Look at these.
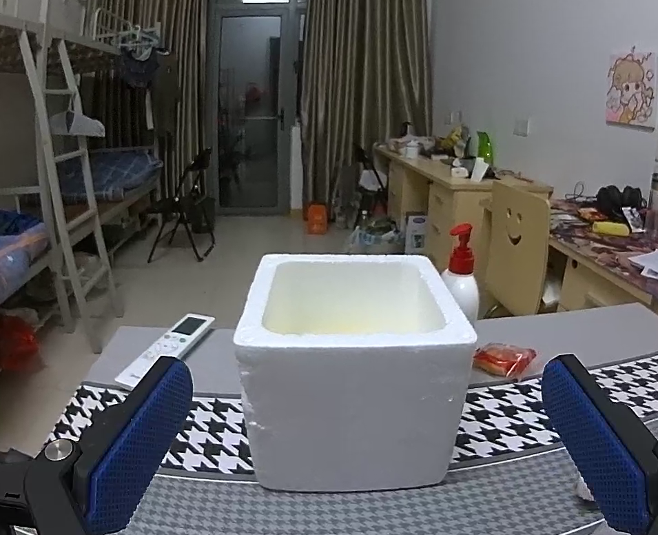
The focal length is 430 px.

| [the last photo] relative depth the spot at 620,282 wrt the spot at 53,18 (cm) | -176 |
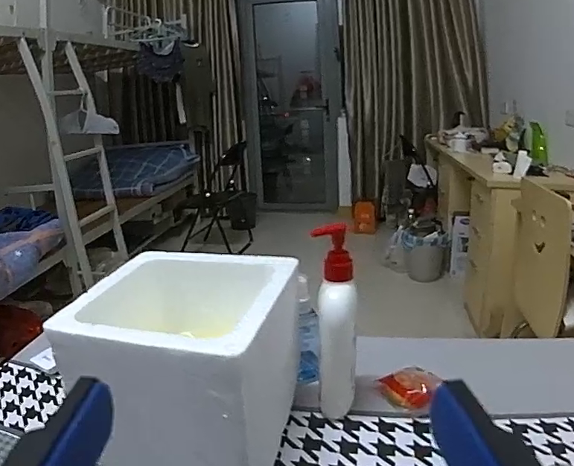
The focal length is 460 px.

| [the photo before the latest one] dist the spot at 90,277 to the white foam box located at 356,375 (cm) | 199 |
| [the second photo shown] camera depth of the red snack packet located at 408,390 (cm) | 44 |
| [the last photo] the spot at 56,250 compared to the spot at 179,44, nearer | spot at 56,250 |
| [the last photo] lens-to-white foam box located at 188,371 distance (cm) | 29 |
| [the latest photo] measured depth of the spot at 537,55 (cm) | 227 |
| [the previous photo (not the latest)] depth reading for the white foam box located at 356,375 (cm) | 29 |
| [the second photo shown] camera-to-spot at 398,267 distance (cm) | 273 |
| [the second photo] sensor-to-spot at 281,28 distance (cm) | 373 |
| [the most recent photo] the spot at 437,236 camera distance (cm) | 248 |
